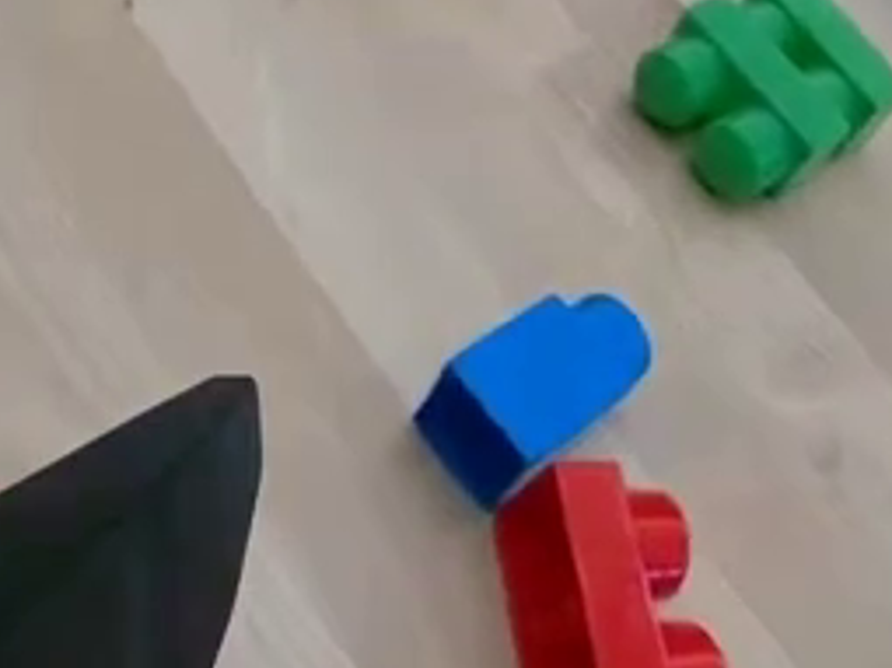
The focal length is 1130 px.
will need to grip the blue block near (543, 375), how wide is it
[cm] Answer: My estimate is 3.2 cm.
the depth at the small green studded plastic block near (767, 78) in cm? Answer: Estimated at 36.4 cm.
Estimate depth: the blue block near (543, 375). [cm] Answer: It's 27.2 cm away.
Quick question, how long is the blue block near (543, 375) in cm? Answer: 6.2 cm, roughly.
